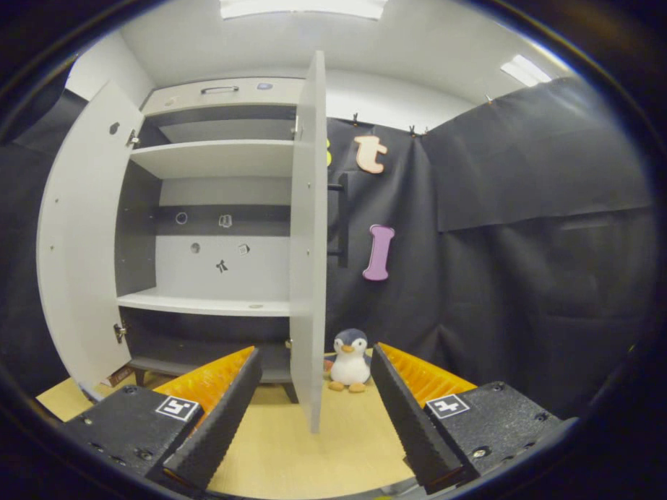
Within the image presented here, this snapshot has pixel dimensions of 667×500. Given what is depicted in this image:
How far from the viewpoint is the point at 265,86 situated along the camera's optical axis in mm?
478

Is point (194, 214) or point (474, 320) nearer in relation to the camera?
point (194, 214)

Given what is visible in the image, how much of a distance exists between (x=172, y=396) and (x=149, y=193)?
771mm

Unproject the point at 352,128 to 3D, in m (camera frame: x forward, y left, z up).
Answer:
(1.144, -0.122, 0.771)

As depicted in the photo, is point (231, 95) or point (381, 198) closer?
point (231, 95)

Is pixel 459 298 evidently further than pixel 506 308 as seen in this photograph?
Yes

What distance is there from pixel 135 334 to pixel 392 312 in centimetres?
113.0

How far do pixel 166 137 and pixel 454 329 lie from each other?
157.3cm

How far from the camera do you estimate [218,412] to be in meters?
0.067

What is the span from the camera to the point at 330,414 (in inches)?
21.70

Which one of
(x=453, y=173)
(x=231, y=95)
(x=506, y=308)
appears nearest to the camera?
(x=231, y=95)

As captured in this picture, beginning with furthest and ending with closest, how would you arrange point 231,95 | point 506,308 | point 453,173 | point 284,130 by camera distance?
1. point 453,173
2. point 506,308
3. point 284,130
4. point 231,95

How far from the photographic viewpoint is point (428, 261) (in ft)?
3.733

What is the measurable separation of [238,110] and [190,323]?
86.5 centimetres

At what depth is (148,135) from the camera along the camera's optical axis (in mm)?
442

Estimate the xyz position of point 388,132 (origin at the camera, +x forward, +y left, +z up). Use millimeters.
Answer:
(1153, -331, 761)

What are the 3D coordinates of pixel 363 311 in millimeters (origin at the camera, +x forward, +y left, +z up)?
(1121, -157, -349)

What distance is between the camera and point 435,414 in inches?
2.47

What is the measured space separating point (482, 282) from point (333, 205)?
812 millimetres

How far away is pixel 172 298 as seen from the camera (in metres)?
0.556

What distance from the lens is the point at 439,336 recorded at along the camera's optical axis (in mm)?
1103

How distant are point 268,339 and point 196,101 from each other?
0.971m

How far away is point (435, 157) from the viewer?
1.102 meters
